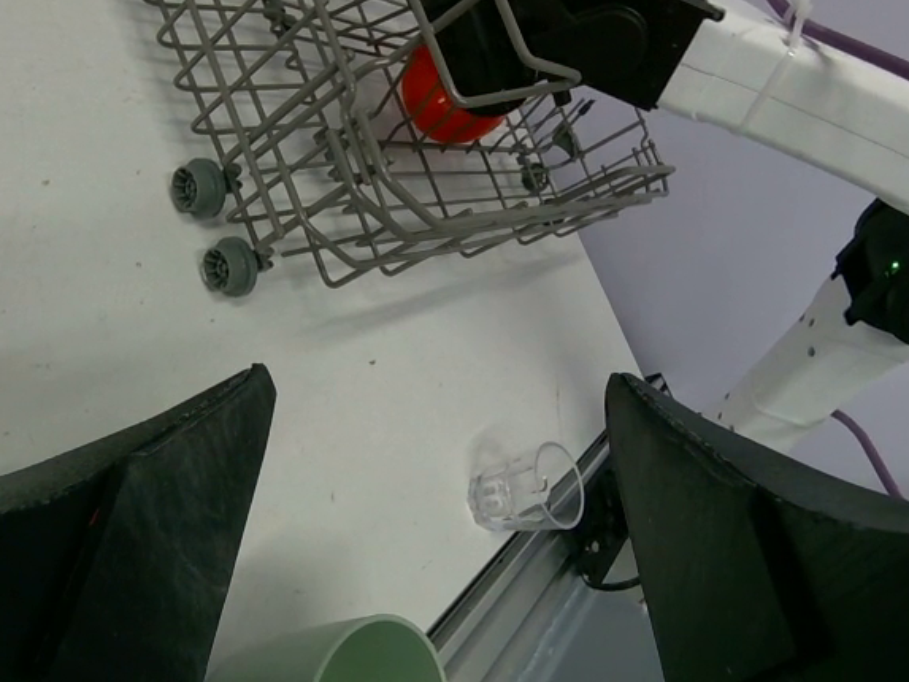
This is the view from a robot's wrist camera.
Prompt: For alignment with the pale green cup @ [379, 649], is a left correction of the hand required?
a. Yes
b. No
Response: a

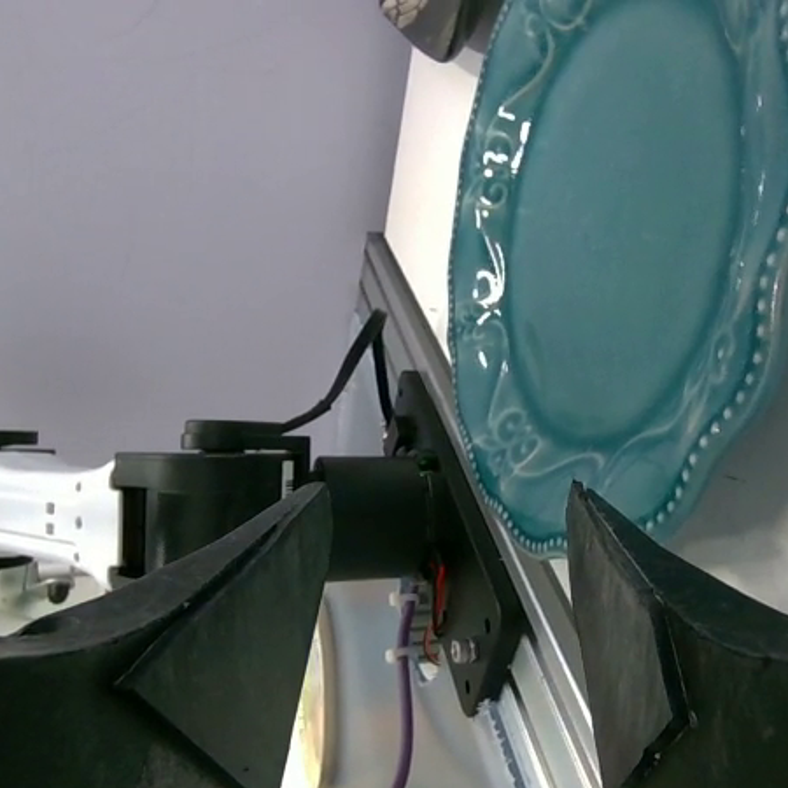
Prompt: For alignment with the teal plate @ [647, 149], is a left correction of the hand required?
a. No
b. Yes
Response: a

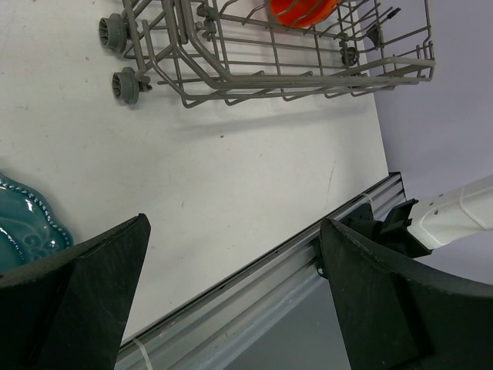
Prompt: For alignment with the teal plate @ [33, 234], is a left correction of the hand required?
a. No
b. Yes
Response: b

